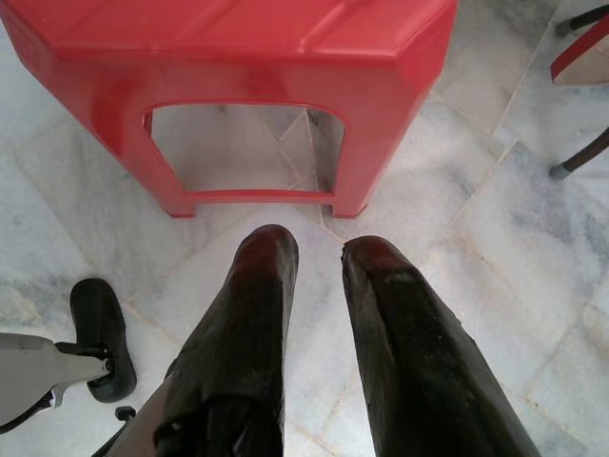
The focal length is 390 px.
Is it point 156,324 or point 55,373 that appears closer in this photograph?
point 55,373

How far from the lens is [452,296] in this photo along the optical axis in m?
0.66

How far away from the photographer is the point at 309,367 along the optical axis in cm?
63.0

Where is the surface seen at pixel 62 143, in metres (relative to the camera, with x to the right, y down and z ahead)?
(-0.411, -0.138, 0.647)

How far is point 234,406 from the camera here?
0.06m

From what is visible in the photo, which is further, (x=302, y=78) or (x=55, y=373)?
(x=55, y=373)

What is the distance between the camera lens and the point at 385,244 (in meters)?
0.10

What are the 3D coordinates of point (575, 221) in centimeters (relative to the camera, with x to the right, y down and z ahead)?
(48.8, -0.6, 68.3)

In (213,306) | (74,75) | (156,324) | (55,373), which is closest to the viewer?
(213,306)

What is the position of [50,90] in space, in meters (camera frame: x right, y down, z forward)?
(-0.159, -0.084, 0.239)

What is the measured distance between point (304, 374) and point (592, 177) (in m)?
0.62

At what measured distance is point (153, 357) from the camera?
0.62 metres

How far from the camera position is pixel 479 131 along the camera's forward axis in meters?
0.69

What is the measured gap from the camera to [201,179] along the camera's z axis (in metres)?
0.65

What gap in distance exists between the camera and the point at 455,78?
0.69m

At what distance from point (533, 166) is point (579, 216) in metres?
0.12

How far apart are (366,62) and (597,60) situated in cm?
31.0

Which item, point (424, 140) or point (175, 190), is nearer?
point (175, 190)

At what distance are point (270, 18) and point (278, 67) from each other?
1.11 inches

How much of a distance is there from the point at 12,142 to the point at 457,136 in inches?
30.32

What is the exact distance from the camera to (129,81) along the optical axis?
221mm

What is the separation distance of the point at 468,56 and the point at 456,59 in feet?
0.08

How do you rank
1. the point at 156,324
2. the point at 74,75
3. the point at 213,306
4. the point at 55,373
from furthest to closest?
1. the point at 156,324
2. the point at 55,373
3. the point at 74,75
4. the point at 213,306
